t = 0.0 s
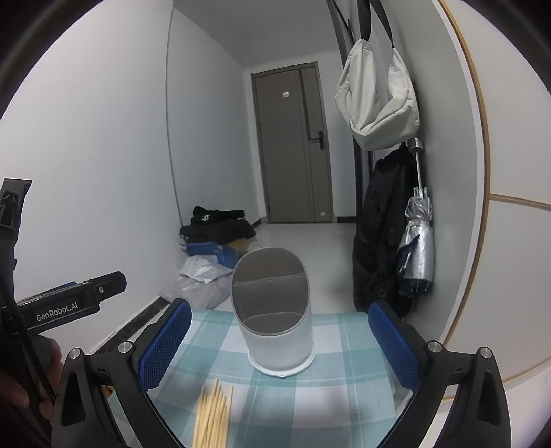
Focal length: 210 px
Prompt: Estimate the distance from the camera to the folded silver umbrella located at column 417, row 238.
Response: 13.9 in.

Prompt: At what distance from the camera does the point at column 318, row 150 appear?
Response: 89.5 in.

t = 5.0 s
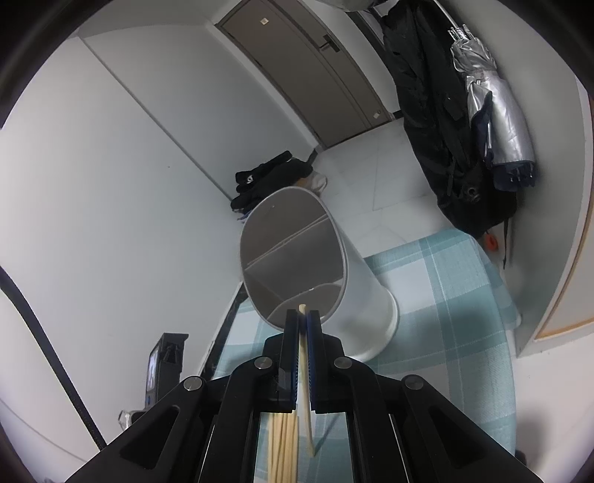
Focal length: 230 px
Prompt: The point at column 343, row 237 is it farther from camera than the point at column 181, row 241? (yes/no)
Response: No.

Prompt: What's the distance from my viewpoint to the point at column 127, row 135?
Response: 32.8 in.

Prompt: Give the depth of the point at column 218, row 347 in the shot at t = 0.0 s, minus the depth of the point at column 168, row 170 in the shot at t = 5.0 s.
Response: -27.1 in.

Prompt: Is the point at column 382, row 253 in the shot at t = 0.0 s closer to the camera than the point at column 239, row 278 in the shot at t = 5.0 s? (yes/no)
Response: Yes.

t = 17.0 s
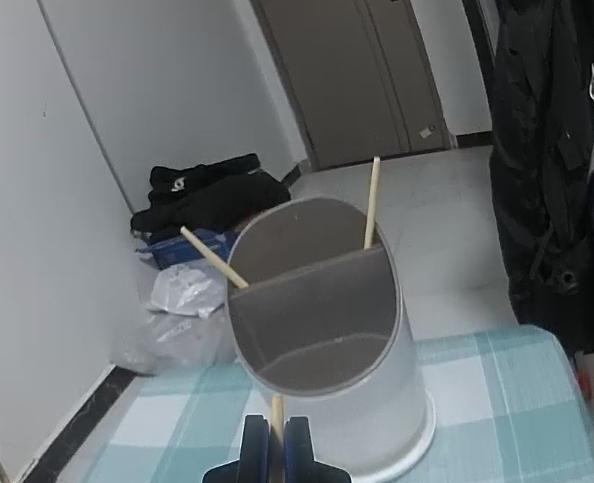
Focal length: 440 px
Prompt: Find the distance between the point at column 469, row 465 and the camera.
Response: 10.1 in.

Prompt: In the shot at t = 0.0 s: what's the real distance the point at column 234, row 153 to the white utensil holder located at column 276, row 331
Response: 84.0 in.

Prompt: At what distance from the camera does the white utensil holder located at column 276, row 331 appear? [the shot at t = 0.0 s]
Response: 10.1 in.

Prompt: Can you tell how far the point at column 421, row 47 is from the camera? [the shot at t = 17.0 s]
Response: 85.3 in.

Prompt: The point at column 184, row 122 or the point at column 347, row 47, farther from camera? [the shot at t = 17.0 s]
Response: The point at column 347, row 47.

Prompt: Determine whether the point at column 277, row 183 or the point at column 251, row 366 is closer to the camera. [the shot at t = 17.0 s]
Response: The point at column 251, row 366.

